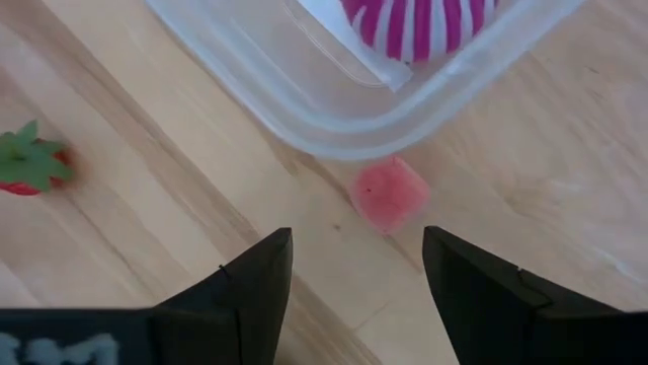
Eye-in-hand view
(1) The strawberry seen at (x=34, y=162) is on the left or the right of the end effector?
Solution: Left.
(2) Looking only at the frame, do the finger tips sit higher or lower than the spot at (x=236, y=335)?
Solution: Higher.
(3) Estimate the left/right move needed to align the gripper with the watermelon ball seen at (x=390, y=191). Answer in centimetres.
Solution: 1.6cm to the right.
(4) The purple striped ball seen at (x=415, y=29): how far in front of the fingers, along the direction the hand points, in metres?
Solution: 0.027m.
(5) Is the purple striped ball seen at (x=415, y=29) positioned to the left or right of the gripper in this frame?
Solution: Right.
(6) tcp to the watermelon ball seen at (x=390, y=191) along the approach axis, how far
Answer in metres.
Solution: 0.028m.
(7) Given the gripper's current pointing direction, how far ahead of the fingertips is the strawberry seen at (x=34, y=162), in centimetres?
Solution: 6.2cm.
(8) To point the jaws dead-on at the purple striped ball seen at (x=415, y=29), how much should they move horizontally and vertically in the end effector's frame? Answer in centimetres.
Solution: 2.0cm to the right; 6.6cm up.
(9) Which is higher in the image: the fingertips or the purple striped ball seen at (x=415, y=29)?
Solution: The purple striped ball seen at (x=415, y=29).
